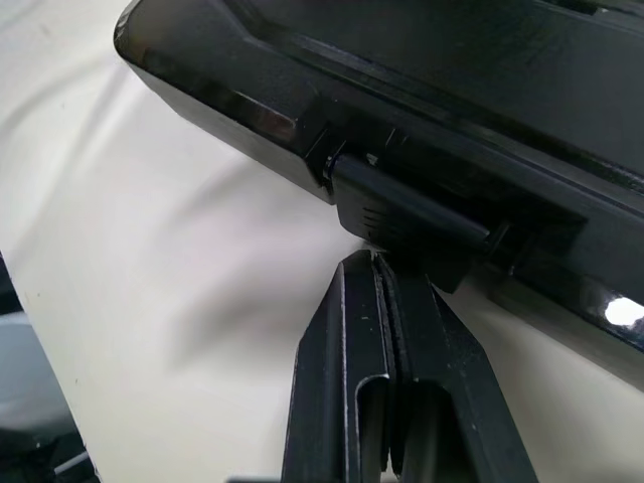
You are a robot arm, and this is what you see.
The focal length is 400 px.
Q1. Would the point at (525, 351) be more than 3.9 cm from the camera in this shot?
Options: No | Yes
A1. Yes

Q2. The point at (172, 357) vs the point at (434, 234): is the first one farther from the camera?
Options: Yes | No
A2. Yes

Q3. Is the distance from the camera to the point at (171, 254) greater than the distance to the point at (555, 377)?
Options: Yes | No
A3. Yes

